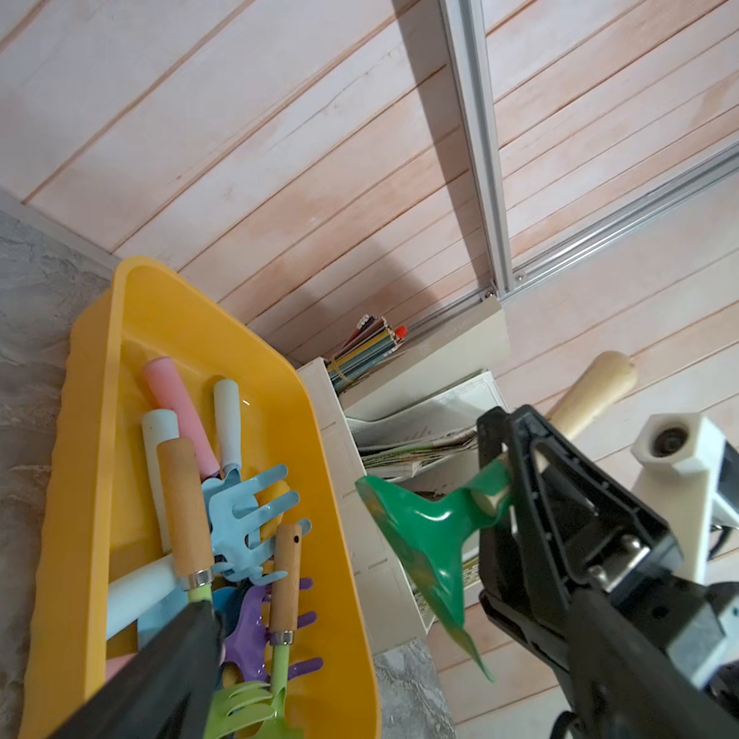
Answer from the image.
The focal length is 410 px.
Q: Still short of the round-ended wooden handle seen at (x=606, y=380) after the jaws advance 66mm straight ahead? Write 1 for yes and 0 for no.
A: 1
Q: Given the gripper's current pointing direction, how far ahead of the fingertips is the shallow yellow plastic tray seen at (x=154, y=319), in mm? Reply in plain English.
A: Along where the gripper points, the separation between its tips and the shallow yellow plastic tray seen at (x=154, y=319) is 265mm.
Q: My fingers vs the round-ended wooden handle seen at (x=606, y=380): how far apart, left to right, in mm? Reply in plain English.
A: The lateral shift required before the jaws line up with the round-ended wooden handle seen at (x=606, y=380) is 101mm to the right.
Q: Sideways distance, fingertips to the shallow yellow plastic tray seen at (x=154, y=319), in mm? Reply in plain English.
A: The TCP must translate sideways to align with the shallow yellow plastic tray seen at (x=154, y=319), by 197mm to the left.
